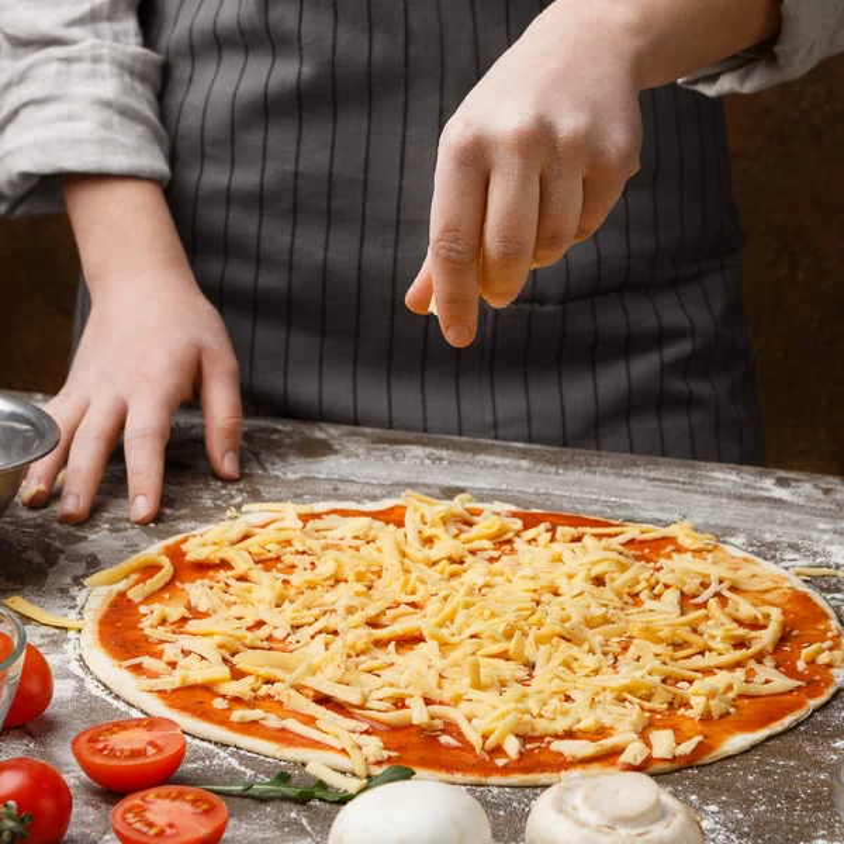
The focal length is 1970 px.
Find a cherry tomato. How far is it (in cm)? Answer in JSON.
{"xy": [131, 753], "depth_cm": 74.4}
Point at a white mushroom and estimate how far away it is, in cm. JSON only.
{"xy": [611, 813], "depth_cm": 66.7}
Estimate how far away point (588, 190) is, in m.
0.84
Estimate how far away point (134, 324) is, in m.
1.09
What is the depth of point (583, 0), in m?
0.89
